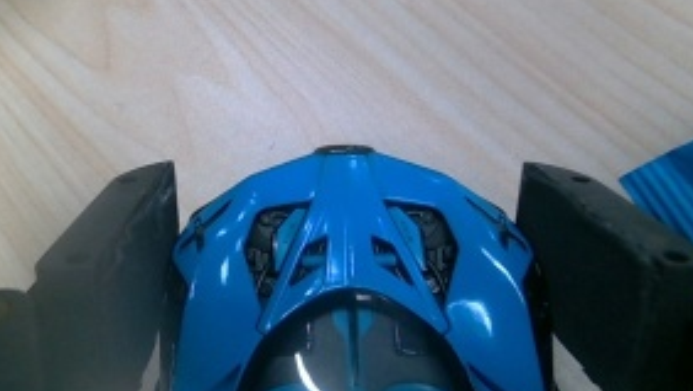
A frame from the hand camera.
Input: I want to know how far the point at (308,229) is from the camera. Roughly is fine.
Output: 77 mm.
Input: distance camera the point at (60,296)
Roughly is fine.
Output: 62 mm.
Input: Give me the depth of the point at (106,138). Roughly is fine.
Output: 139 mm.
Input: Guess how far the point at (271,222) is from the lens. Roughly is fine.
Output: 79 mm.
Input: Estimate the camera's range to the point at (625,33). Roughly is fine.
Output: 140 mm.
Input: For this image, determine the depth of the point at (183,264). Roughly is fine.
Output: 79 mm.
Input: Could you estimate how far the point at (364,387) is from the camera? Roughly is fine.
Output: 68 mm.
